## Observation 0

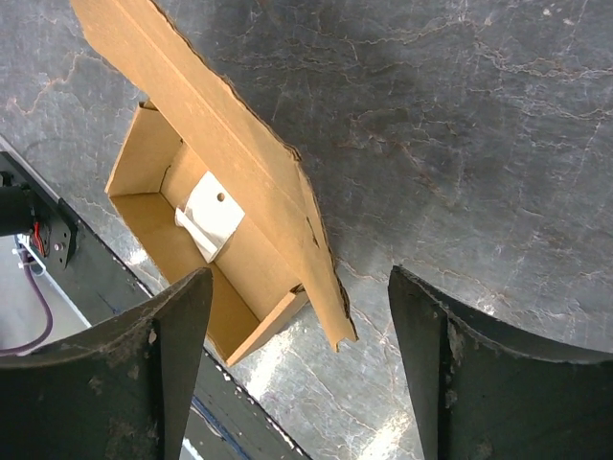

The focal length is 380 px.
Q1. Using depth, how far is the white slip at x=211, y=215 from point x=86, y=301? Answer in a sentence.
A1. The distance separating the white slip at x=211, y=215 and point x=86, y=301 is roughly 10.4 inches.

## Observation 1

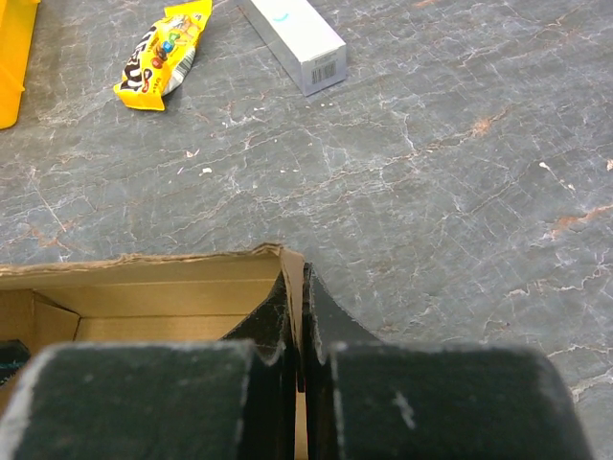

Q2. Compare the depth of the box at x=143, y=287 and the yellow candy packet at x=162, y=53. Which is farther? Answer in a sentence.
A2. Of the box at x=143, y=287 and the yellow candy packet at x=162, y=53, the one sitting further away is the yellow candy packet.

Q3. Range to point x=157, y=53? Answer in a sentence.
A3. The distance from the camera to point x=157, y=53 is 13.6 inches.

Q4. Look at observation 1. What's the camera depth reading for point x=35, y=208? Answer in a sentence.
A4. From where the picture was taken, point x=35, y=208 is about 12.3 inches away.

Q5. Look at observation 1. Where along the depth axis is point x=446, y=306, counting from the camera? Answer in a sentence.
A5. The camera is separated from point x=446, y=306 by 9.6 inches.

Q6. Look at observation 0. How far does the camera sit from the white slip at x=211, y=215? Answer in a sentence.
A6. From the lens, the white slip at x=211, y=215 is about 12.4 inches away.

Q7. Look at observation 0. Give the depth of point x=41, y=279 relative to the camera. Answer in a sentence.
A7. The camera depth at point x=41, y=279 is 20.7 inches.

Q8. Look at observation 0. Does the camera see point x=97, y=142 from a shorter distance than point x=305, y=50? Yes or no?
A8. No.

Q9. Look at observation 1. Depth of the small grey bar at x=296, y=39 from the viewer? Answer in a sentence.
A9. The small grey bar at x=296, y=39 lies at roughly 12.6 inches from the camera.

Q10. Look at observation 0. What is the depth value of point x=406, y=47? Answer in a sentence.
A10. The distance between the camera and point x=406, y=47 comes out to 8.5 inches.

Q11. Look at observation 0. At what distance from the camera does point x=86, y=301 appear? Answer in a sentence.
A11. Measured from the camera, point x=86, y=301 is 18.2 inches away.

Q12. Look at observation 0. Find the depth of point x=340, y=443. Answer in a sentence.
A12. Point x=340, y=443 appears at a camera distance of 11.5 inches.

